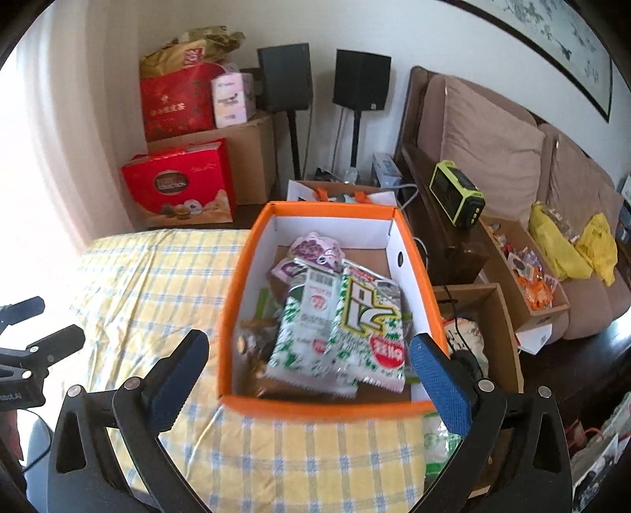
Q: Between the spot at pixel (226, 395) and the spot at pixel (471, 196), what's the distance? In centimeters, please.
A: 48.4 centimeters.
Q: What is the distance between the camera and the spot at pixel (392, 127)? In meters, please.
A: 0.876 meters.
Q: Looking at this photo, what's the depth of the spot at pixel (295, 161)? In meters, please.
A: 0.836 meters.
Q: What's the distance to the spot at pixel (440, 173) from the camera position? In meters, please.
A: 0.457 meters.
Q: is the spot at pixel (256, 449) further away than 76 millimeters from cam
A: Yes.
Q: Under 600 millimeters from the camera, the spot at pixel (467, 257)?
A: Yes.
